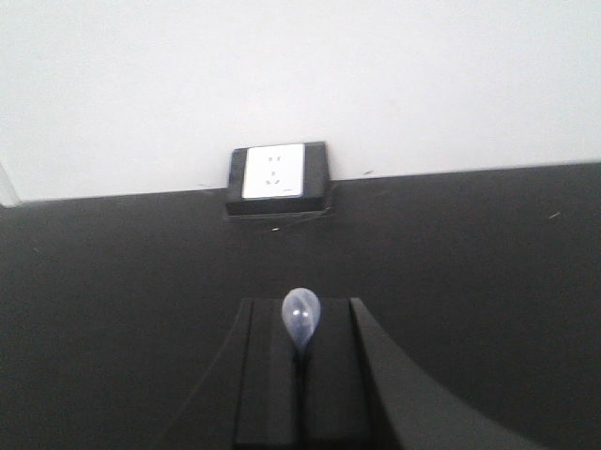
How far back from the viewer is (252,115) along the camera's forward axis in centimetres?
66.4

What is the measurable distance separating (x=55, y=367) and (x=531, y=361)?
43.4 centimetres

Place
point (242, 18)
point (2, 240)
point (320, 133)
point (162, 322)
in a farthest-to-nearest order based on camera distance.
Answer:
point (2, 240)
point (320, 133)
point (242, 18)
point (162, 322)

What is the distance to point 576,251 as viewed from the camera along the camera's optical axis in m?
0.480

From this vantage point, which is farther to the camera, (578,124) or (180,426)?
(578,124)

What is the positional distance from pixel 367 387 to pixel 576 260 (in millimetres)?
466

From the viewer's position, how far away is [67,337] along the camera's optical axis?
0.493 m

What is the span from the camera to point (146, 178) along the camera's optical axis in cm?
75.0

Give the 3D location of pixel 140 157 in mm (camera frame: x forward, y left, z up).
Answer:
(731, 251, 83)

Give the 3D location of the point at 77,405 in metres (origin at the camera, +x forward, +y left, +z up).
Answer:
(0.413, 0.197, -0.173)

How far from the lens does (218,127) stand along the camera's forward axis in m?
0.681

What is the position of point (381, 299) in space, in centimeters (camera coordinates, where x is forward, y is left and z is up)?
(46.7, -8.2, -9.0)

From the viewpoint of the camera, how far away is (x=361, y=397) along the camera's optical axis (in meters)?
0.087

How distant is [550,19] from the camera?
541 mm

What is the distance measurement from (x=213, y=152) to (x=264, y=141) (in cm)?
8.3

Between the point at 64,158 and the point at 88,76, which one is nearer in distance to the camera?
the point at 88,76

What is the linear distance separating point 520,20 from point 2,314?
27.43 inches

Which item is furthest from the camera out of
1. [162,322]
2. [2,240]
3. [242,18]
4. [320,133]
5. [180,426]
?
[2,240]

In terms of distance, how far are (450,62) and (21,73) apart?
607 millimetres

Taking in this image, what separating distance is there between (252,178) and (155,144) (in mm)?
175

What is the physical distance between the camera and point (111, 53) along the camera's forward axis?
2.126ft

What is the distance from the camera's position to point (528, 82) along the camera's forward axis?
1.911 ft

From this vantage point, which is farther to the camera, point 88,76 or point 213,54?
point 88,76
